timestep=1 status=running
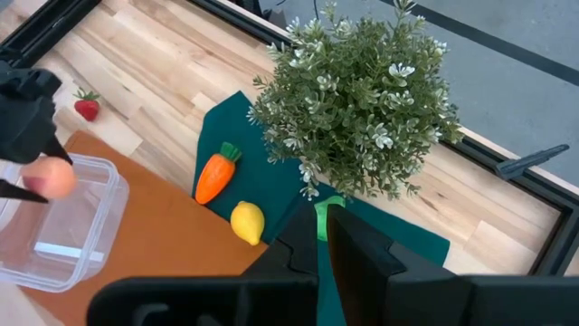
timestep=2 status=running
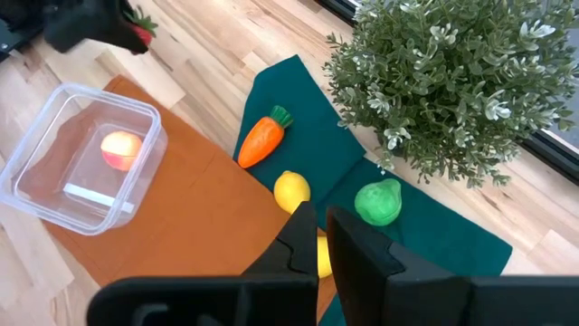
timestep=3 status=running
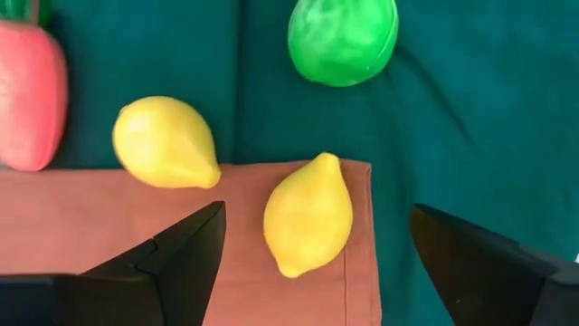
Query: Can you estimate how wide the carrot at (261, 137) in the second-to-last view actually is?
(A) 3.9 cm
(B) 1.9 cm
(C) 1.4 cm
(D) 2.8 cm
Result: A
